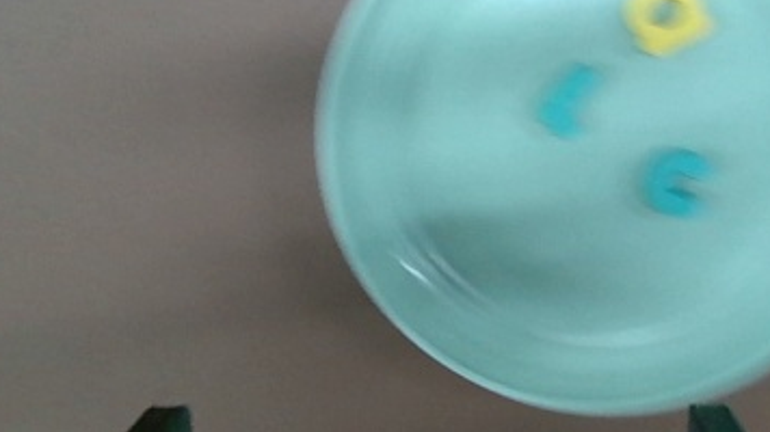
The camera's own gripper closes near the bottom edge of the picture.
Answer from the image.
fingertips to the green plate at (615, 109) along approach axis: 0.141 m
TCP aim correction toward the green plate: 0.053 m right and 0.049 m up
